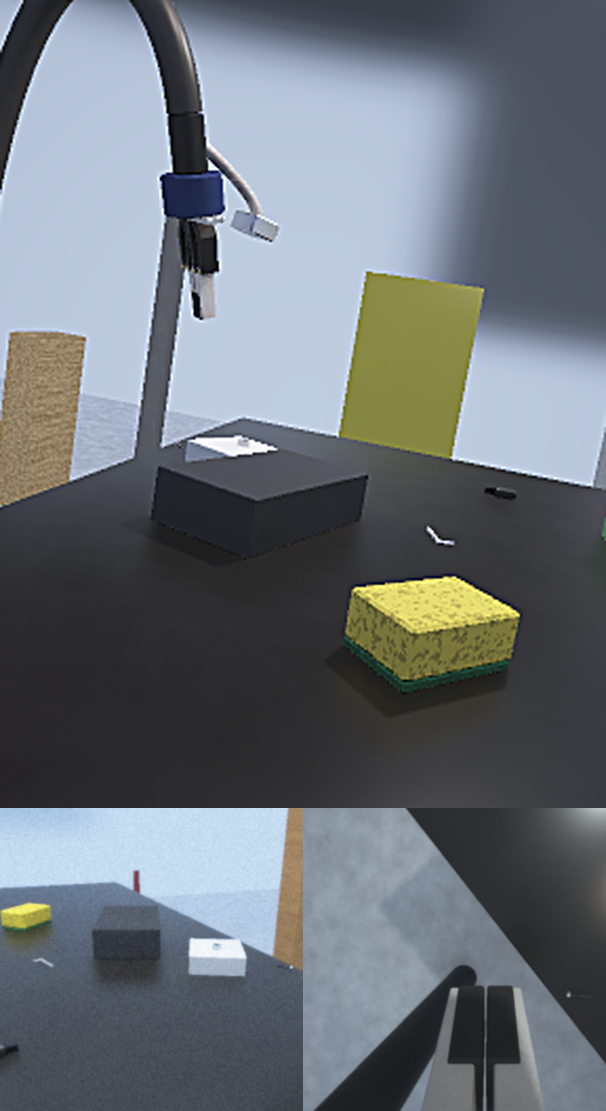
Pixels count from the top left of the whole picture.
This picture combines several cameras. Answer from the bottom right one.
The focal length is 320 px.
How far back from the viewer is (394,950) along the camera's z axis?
1.13 m

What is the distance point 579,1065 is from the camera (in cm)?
106.6

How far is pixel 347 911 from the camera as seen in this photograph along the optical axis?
1144 millimetres

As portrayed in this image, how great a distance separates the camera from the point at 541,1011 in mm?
1058

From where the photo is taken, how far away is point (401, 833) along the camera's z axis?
104.5 centimetres

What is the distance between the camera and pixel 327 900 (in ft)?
3.78

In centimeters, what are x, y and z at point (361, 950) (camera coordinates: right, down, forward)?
(-31.8, -3.4, 116.1)

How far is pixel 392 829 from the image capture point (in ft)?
3.44

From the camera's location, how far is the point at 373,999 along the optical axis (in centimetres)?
119.0

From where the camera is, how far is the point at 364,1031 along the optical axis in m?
1.23
